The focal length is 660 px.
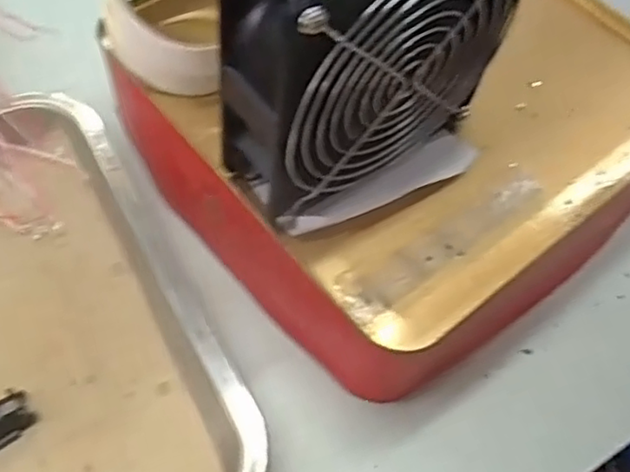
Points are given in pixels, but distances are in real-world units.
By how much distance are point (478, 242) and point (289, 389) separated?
108 mm

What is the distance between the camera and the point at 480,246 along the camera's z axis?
288mm

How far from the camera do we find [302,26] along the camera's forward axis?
18.9cm

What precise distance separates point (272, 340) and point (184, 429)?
5.7 cm

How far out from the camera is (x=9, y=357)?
305 mm

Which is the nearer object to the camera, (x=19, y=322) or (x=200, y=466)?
(x=200, y=466)

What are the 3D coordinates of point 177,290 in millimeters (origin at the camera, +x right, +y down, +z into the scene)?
(-66, 26, 314)

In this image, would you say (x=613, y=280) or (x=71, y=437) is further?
(x=613, y=280)

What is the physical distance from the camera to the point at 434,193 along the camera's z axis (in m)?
0.306

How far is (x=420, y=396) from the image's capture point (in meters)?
0.310

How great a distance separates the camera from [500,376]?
327 millimetres

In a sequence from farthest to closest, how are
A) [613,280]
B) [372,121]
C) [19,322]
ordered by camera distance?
[613,280] → [19,322] → [372,121]

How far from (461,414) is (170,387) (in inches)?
5.36

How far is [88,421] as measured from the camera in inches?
11.60

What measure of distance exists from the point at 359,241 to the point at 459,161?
0.209ft

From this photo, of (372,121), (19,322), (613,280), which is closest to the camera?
(372,121)

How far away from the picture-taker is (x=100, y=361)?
311 mm

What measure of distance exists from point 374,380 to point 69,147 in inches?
8.27

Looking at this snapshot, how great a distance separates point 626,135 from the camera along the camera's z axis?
32.6 centimetres

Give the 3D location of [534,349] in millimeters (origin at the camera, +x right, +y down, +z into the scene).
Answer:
(108, 56, 335)

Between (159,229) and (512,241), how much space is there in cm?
17.0

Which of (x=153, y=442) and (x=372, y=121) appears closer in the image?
(x=372, y=121)

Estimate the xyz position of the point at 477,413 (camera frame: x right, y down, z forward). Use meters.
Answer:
(0.076, 0.084, 0.317)
